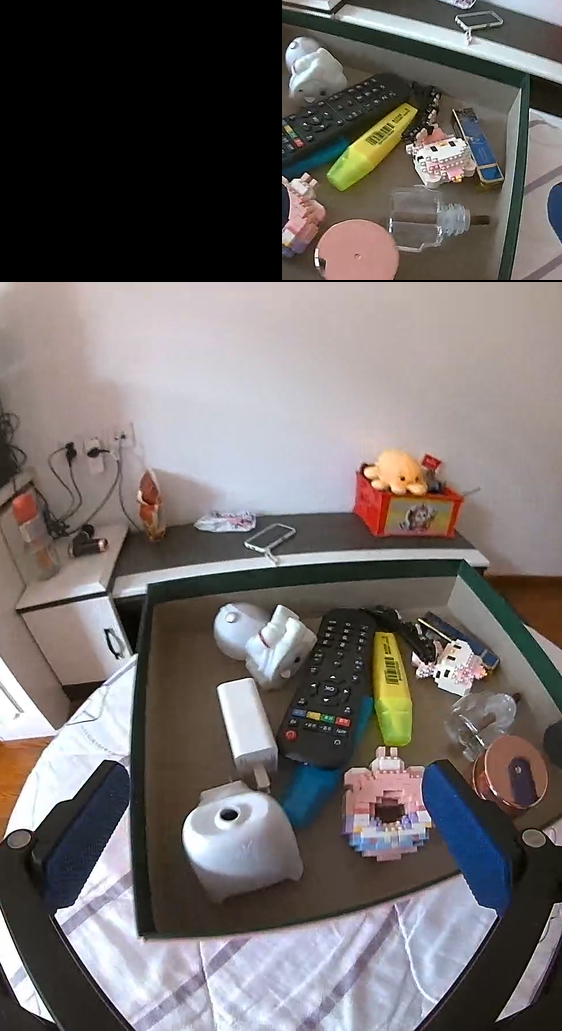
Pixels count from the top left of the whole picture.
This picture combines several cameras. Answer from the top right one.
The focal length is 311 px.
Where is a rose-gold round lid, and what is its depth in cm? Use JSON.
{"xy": [357, 260], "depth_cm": 14.3}
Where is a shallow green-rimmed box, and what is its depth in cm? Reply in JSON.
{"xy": [510, 205], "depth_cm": 18.9}
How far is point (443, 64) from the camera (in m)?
0.287
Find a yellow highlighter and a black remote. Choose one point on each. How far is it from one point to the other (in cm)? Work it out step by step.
Yellow highlighter: at (373, 147), depth ≈ 23.7 cm
Black remote: at (333, 119), depth ≈ 24.4 cm
Offset in the image plane ≈ 4.0 cm
Depth offset = 24.4 - 23.7 = 0.7 cm
Distance = √(offset in the image plane² + depth offset²) = √(4.0² + 0.7²) = 4.1 cm
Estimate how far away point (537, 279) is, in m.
0.187
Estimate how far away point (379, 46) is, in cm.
29.5
